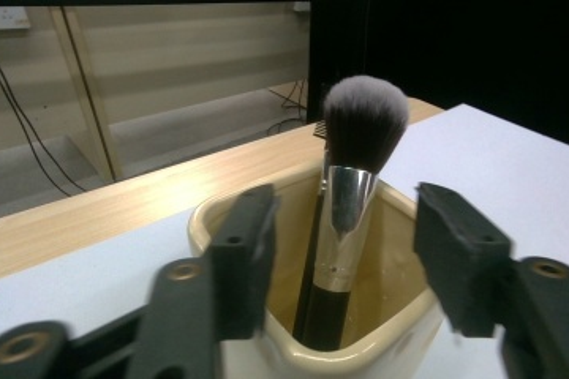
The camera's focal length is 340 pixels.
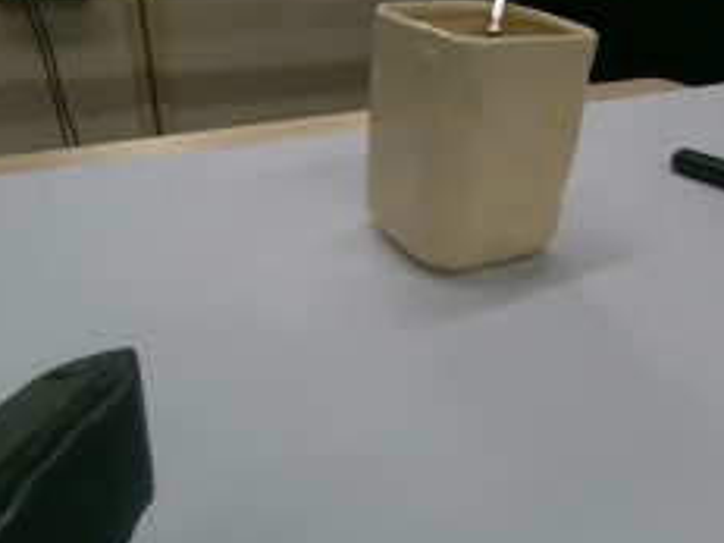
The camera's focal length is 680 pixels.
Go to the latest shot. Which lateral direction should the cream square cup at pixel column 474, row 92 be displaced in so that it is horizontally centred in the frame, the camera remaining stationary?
left

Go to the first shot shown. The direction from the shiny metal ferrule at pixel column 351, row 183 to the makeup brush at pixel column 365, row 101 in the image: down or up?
up

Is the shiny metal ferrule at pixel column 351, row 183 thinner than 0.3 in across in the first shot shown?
no

